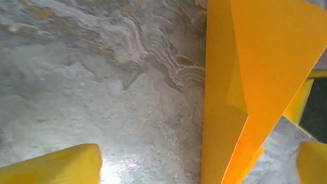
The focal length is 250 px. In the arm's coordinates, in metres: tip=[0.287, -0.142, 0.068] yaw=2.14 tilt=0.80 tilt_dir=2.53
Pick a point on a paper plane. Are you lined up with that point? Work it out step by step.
Paper plane: pixel (254, 70)
Going straight down, the gripper lands at: (126, 116)
Error right in the image ~ 0.053 m
Error up in the image ~ 0.025 m
Image right, in the arm's axes = (cos(yaw), sin(yaw)) = (cos(2.14), sin(2.14)) = (-0.539, 0.842)
Image up, in the arm's axes = (-sin(yaw), cos(yaw)) = (-0.842, -0.539)
Move = error right * image right + error up * image up = 0.053 * (-0.539, 0.842) + 0.025 * (-0.842, -0.539) = (-0.050, 0.031) m
Target = tip + move = (0.287, -0.142) + (-0.050, 0.031) = (0.237, -0.111) m
Length of the move = sqrt((-0.050)**2 + 0.031**2) = 0.059 m
Lined up (within 0.02 m)? 0.059 >= 0.02, so no
